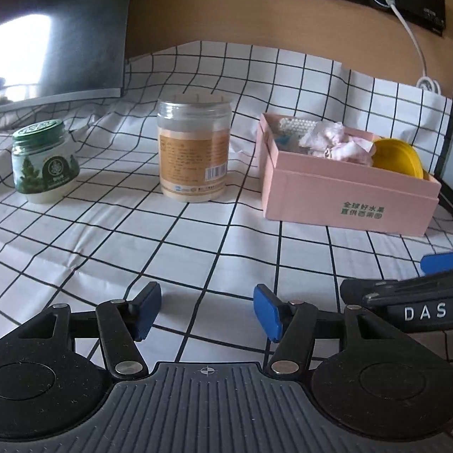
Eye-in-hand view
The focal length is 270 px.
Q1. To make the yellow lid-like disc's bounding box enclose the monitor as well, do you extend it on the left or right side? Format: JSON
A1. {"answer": "left"}

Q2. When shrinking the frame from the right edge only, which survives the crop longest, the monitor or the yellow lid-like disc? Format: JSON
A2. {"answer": "the monitor"}

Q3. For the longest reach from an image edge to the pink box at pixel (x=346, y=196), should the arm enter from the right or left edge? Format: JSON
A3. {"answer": "left"}

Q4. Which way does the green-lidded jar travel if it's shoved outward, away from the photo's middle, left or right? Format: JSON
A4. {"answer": "left"}

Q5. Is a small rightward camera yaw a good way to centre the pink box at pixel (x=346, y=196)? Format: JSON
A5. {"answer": "yes"}

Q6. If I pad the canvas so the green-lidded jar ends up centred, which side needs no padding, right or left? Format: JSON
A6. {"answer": "right"}

